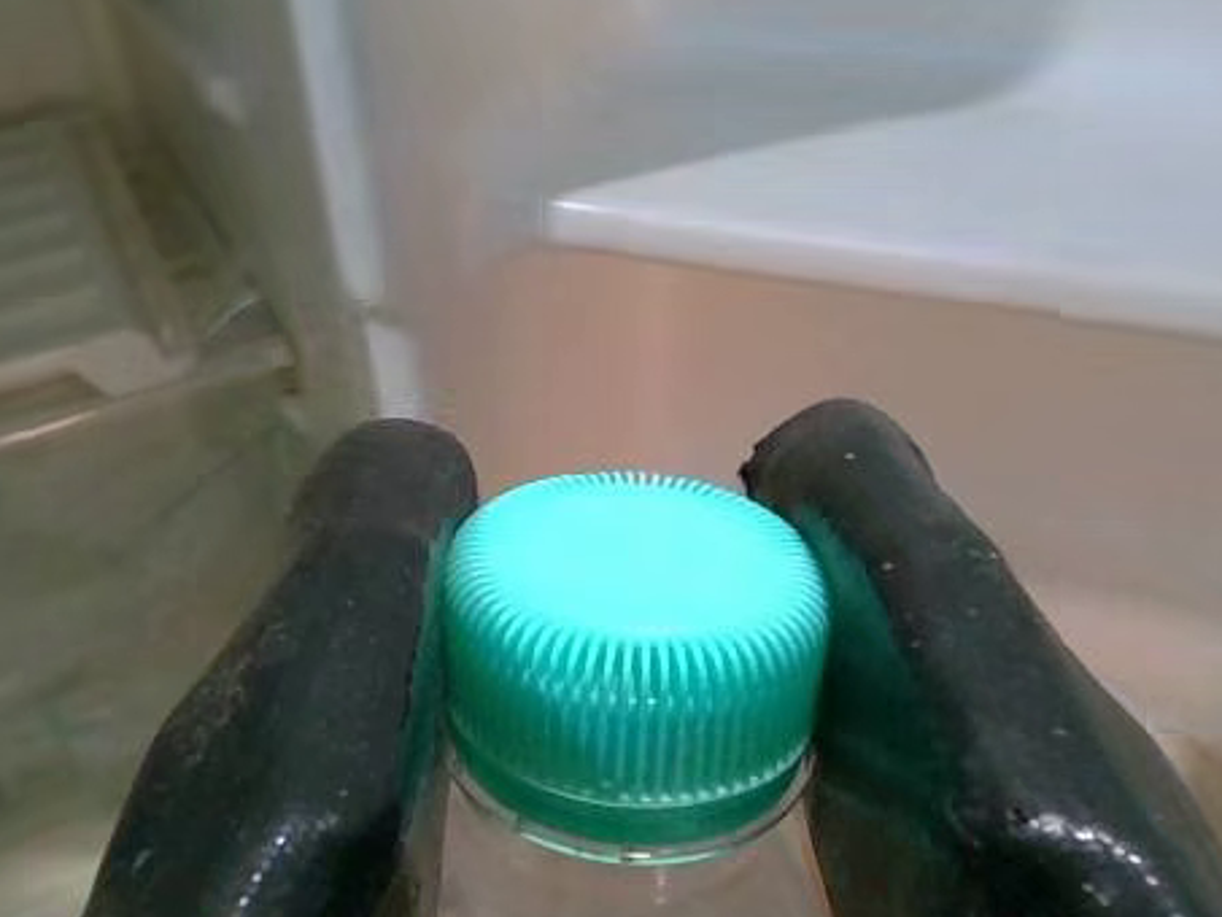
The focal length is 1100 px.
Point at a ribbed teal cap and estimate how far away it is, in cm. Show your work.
Pixel: (635, 618)
Opposite edges: (449, 659), (824, 659)
Size in pixels = 824 - 449 = 375 px
Actual size ≈ 2.5 cm
Distance = focal length × actual size / size in pixels = 1100 × 2.5 / 375 = 7.3 cm
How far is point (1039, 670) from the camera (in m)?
0.063
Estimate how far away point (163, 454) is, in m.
0.404
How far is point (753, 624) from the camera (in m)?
0.072
